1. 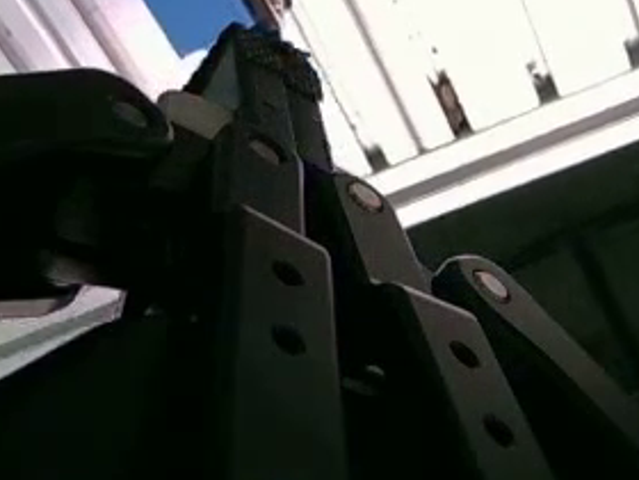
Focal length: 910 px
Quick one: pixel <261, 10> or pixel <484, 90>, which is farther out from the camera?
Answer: pixel <484, 90>
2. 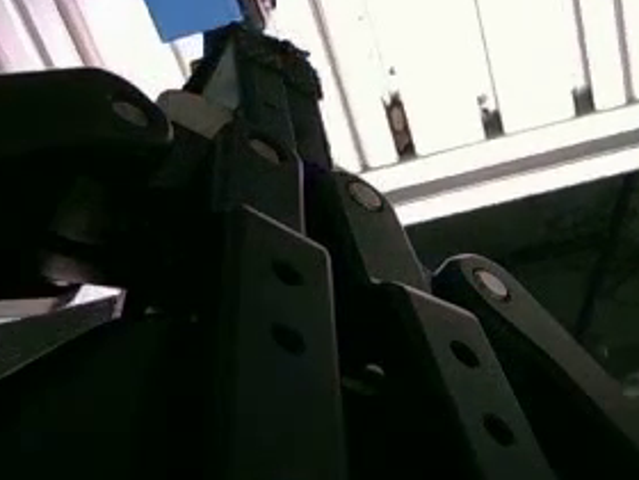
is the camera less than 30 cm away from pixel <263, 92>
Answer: yes
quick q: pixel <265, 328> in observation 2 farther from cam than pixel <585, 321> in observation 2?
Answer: no
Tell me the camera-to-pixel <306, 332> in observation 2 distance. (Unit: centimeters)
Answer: roughly 9.1 cm
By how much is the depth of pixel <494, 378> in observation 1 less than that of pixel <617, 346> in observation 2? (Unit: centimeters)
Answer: 155.6 cm
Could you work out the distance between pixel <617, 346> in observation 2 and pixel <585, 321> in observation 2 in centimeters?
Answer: roughly 10.8 cm
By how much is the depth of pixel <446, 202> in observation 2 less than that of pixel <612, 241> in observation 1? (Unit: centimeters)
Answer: 106.0 cm
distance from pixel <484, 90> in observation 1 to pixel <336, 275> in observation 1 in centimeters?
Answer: roughly 30.2 cm
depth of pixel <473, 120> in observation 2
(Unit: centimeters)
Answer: roughly 41.3 cm
